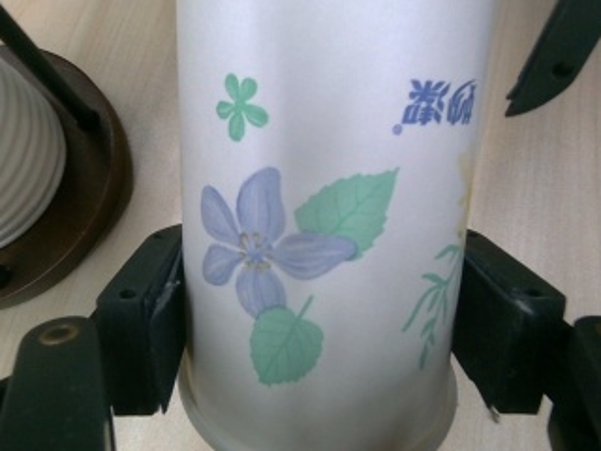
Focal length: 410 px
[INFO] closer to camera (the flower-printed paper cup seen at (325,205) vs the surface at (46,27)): the flower-printed paper cup seen at (325,205)
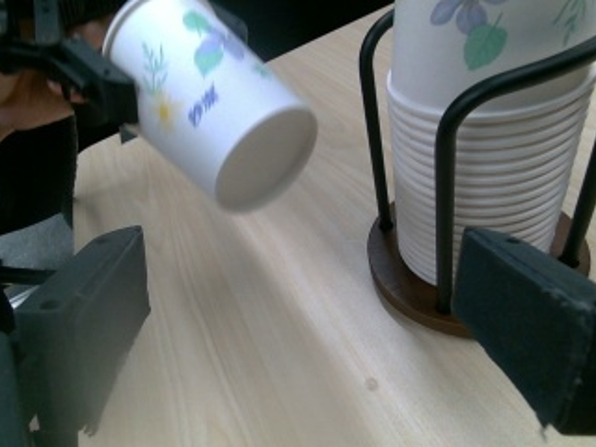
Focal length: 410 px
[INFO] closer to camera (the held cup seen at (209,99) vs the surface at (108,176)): the held cup seen at (209,99)
